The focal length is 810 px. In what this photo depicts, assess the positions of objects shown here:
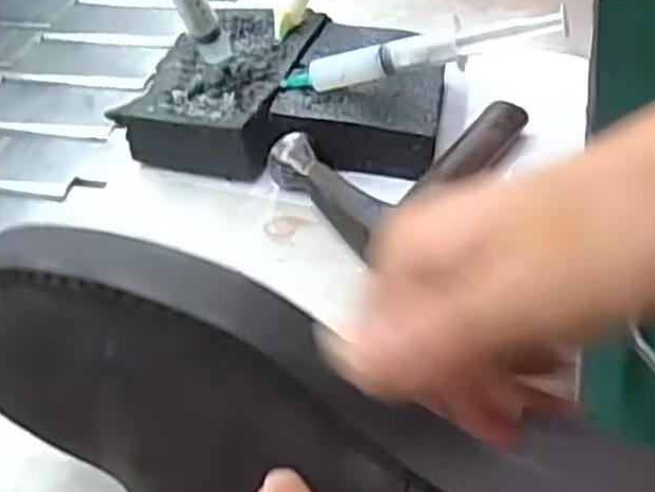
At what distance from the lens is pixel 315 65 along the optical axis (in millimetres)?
426

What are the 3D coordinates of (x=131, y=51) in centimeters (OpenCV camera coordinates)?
(-16.2, -16.1, 66.9)

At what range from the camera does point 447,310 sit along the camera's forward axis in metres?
0.21

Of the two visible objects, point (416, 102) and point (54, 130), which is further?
point (54, 130)

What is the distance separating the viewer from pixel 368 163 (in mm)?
424

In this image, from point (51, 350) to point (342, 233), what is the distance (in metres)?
0.18

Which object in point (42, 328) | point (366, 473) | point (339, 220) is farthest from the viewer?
point (339, 220)

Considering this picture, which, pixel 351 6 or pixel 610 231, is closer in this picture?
pixel 610 231

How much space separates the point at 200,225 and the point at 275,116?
0.07 m

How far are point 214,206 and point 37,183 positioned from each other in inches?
7.20

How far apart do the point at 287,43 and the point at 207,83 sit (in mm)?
54

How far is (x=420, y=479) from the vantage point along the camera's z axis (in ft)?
0.71

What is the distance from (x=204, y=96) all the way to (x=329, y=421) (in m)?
0.27

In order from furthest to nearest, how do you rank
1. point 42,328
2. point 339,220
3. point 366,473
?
point 339,220 → point 42,328 → point 366,473

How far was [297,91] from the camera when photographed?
1.425 feet

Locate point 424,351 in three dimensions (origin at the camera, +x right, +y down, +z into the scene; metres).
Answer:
(0.025, 0.027, 0.208)

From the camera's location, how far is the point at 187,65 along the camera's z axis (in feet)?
1.52

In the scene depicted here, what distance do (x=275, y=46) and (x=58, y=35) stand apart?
31.4 centimetres

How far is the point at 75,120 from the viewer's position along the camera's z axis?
0.60 m

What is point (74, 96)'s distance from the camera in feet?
2.05

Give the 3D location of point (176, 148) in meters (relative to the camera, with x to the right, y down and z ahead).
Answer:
(-0.081, -0.052, 0.432)

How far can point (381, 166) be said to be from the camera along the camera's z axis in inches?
16.67

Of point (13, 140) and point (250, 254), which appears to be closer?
point (250, 254)
